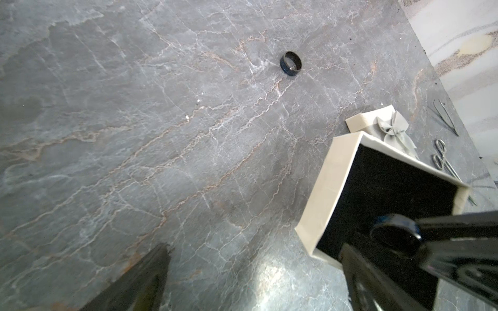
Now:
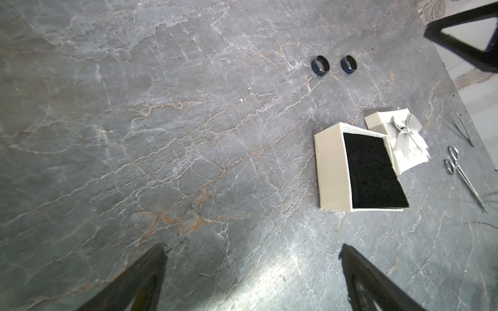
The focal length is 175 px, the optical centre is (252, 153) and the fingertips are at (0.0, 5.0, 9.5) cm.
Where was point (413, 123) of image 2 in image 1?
[399, 122]
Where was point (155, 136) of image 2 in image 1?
[49, 188]
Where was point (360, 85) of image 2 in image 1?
[339, 82]
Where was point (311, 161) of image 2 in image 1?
[284, 183]
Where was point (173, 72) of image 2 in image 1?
[80, 89]
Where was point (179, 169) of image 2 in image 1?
[90, 230]
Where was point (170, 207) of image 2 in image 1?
[76, 291]
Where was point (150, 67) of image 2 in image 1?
[40, 85]
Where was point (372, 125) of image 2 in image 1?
[355, 129]
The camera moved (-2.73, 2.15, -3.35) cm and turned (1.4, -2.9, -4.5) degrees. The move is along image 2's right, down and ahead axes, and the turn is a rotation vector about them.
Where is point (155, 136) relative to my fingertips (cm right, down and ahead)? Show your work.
Same point in image 1: (49, 188)
Lens distortion: small
With the camera's turn undone = (49, 188) rotated by (-1.4, 2.9, 4.5) degrees = (66, 175)
Parallax in x = 66 - 155 = -89 px
Pixels from centre = 66 - 252 = -186 px
Depth = (focal length * move right - pixels from centre * move ahead) / parallax = (175 * (-2.73) - (-186) * (-3.35)) / (-89) = (-477.75 - 623.1) / (-89) = -1100.85 / (-89) = 12.4 cm
Right of the camera = (x - centre x) * depth / focal length = (155 - 252) * 12.4 / 175 = -6.9 cm
Down from the camera = (y - centre y) * depth / focal length = (136 - 153) * 12.4 / 175 = -1.2 cm
From the fingertips = (right, down, depth) - fingertips = (-6.9, -1.2, 12.4) - (0.0, 5.0, 9.5) = (-6.9, -6.2, 2.9) cm
Would the fingertips close on that exact spot? no
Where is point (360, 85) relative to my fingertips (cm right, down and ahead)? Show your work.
Same point in image 1: (339, 82)
Lens distortion: small
With the camera's turn undone = (339, 82) rotated by (-1.4, 2.9, 4.5) degrees = (355, 93)
Parallax in y = 93 - 85 = 8 px, too small to triangulate
Depth: about 24.2 cm
Right of the camera: about 14.9 cm
Down from the camera: about -8.9 cm
From the fingertips = (right, down, depth) - fingertips = (14.9, -8.9, 24.2) - (0.0, 5.0, 9.5) = (14.9, -13.9, 14.7) cm
Would the fingertips close on that exact spot? no
